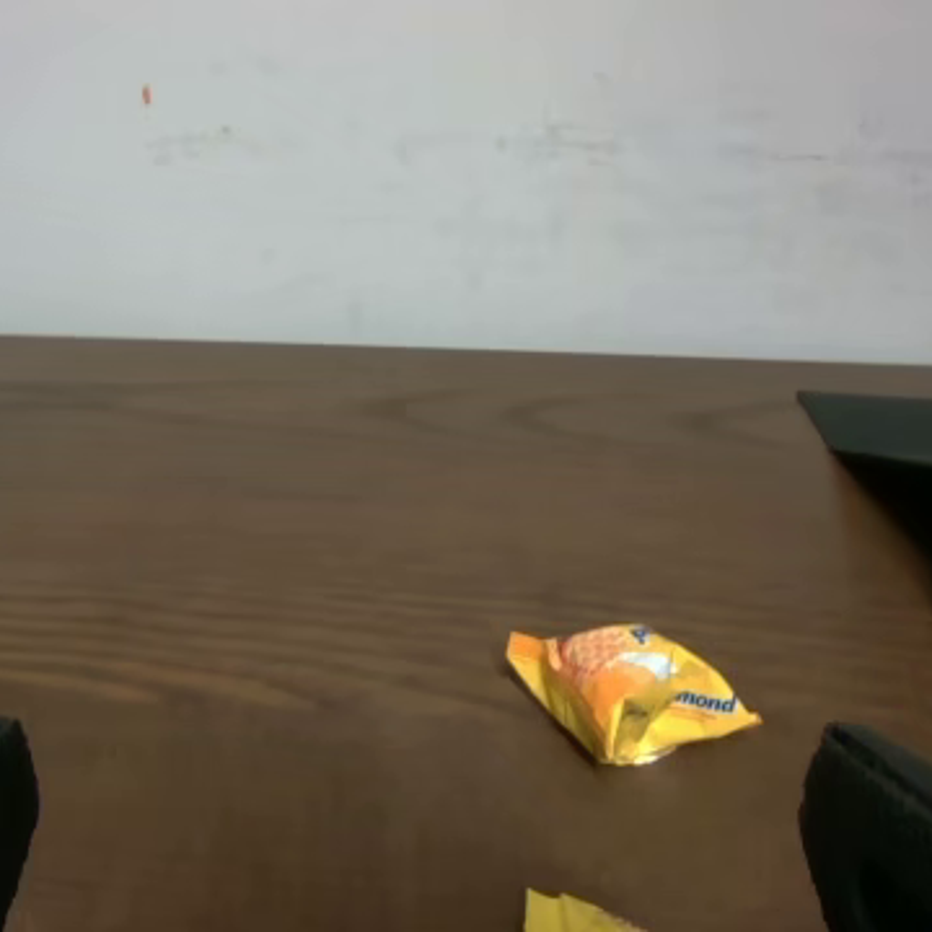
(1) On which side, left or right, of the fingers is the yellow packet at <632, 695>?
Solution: Right
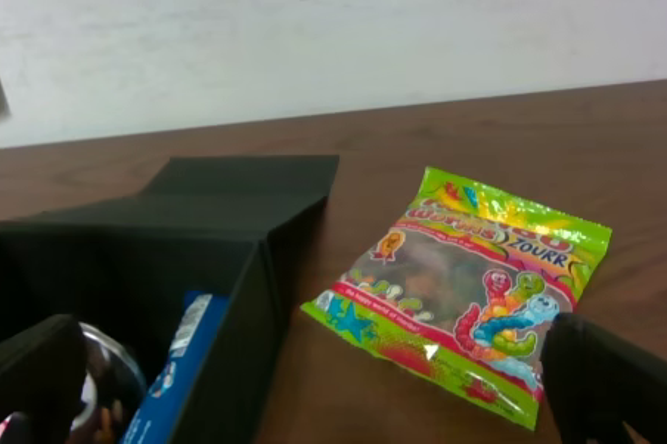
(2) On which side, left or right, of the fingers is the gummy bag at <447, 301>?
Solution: Right
